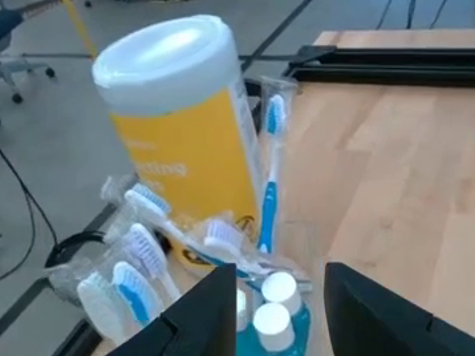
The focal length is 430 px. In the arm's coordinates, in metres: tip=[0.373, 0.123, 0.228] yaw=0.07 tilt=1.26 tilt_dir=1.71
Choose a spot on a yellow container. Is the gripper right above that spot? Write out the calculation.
Yellow container: at (169, 80)
Spot straight below the gripper: below the picture
Error right in the picture ≈ -0.059 m
Error up in the picture ≈ 0.192 m
Picture right, in the arm's axes = (cos(yaw), sin(yaw)) = (cos(0.07), sin(0.07)) = (0.998, 0.070)
Picture up, in the arm's axes = (-sin(yaw), cos(yaw)) = (-0.070, 0.998)
Move = error right × picture right + error up × picture up = -0.059 × (0.998, 0.070) + 0.192 × (-0.070, 0.998) = (-0.072, 0.187) m
New position = tip + move = (0.373, 0.123) + (-0.072, 0.187) = (0.301, 0.310) m
Length of the move = √((-0.072)² + 0.187²) = 0.200 m
Lined up (within 0.02 m)? 0.200 ≥ 0.02, so no
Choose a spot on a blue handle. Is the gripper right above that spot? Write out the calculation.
Blue handle: at (268, 209)
Spot straight below the gripper: below the picture
Error right in the picture ≈ -0.014 m
Error up in the picture ≈ 0.185 m
Picture right, in the arm's axes = (cos(yaw), sin(yaw)) = (cos(0.07), sin(0.07)) = (0.998, 0.070)
Picture up, in the arm's axes = (-sin(yaw), cos(yaw)) = (-0.070, 0.998)
Move = error right × picture right + error up × picture up = -0.014 × (0.998, 0.070) + 0.185 × (-0.070, 0.998) = (-0.027, 0.184) m
New position = tip + move = (0.373, 0.123) + (-0.027, 0.184) = (0.346, 0.307) m
Length of the move = √((-0.027)² + 0.184²) = 0.186 m
Lined up (within 0.02 m)? 0.186 ≥ 0.02, so no
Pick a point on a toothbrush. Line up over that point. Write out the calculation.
Toothbrush: at (135, 290)
Spot straight below the gripper: below the picture
Error right in the picture ≈ -0.071 m
Error up in the picture ≈ 0.056 m
Picture right, in the arm's axes = (cos(yaw), sin(yaw)) = (cos(0.07), sin(0.07)) = (0.998, 0.070)
Picture up, in the arm's axes = (-sin(yaw), cos(yaw)) = (-0.070, 0.998)
Move = error right × picture right + error up × picture up = -0.071 × (0.998, 0.070) + 0.056 × (-0.070, 0.998) = (-0.075, 0.051) m
New position = tip + move = (0.373, 0.123) + (-0.075, 0.051) = (0.298, 0.174) m
Length of the move = √((-0.075)² + 0.051²) = 0.091 m
Lined up already (within 0.02 m)? 0.091 ≥ 0.02, so no
